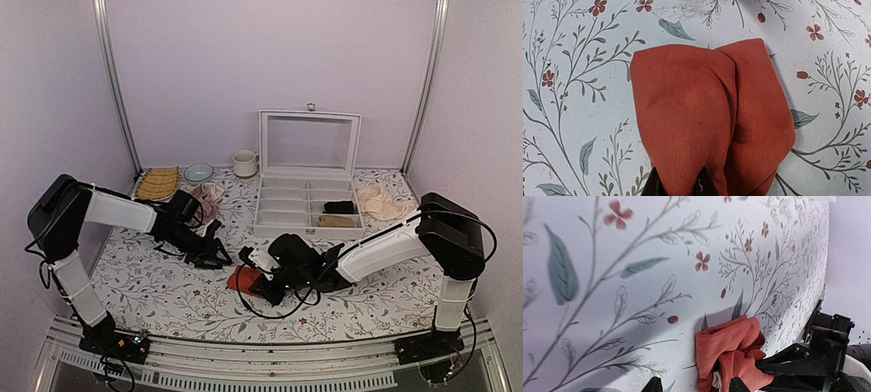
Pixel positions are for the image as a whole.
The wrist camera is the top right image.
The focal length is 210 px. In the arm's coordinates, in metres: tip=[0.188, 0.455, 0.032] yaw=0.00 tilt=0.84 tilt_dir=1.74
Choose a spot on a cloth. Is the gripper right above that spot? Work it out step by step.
Cloth: pixel (706, 106)
Going straight down, the gripper lands at: (679, 175)
Error right in the image ≈ 0.016 m
Error up in the image ≈ 0.033 m
Image right, in the arm's axes = (cos(yaw), sin(yaw)) = (cos(0.00), sin(0.00)) = (1.000, 0.000)
Image up, in the arm's axes = (-sin(yaw), cos(yaw)) = (0.000, 1.000)
Move = error right · image right + error up · image up = 0.016 · (1.000, 0.000) + 0.033 · (0.000, 1.000) = (0.016, 0.033) m
Goal = tip + move = (0.188, 0.455) + (0.016, 0.033) = (0.204, 0.488) m
Distance to move = √(0.016² + 0.033²) = 0.037 m
Lined up (within 0.02 m)? 0.037 ≥ 0.02, so no
